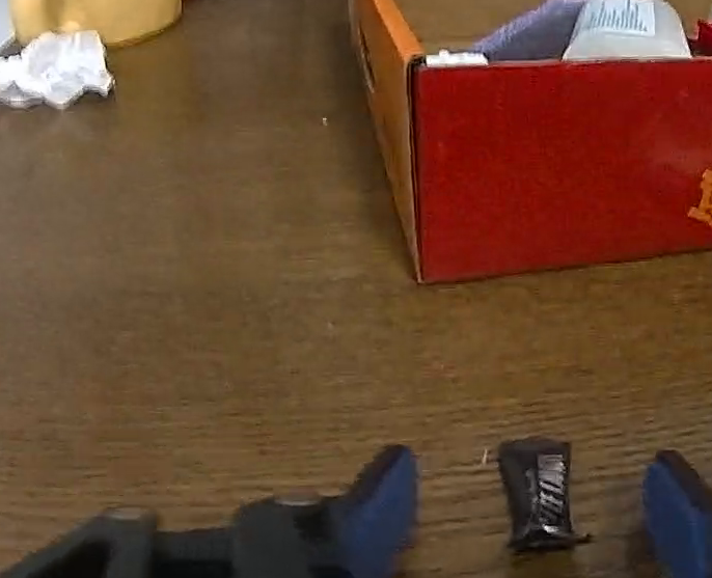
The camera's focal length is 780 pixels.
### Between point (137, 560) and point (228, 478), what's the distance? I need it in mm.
96 millimeters

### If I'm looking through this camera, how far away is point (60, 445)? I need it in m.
0.193 meters

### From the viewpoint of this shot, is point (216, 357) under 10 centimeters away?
no

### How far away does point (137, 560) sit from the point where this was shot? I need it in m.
0.086 meters

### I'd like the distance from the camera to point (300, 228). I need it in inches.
10.5 inches

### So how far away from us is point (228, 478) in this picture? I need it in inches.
7.1 inches

